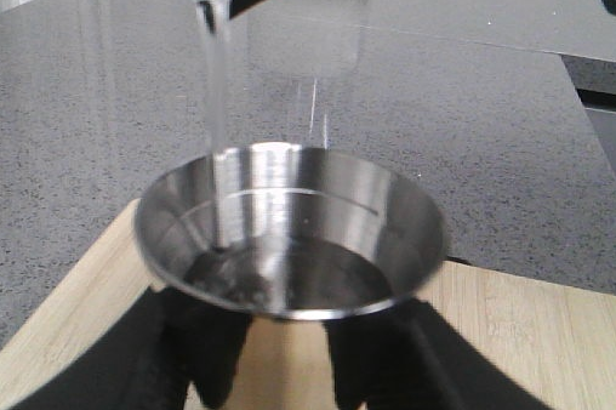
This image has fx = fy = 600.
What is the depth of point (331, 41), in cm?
69.1
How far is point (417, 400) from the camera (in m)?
0.08
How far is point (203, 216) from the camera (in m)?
0.11
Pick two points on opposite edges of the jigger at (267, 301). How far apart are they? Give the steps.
Physical span ≈ 4.3 cm
Opposite edges: (164, 332), (445, 250)
Span in the image = √((445 − 164)² + (332 − 250)²) = 293 px
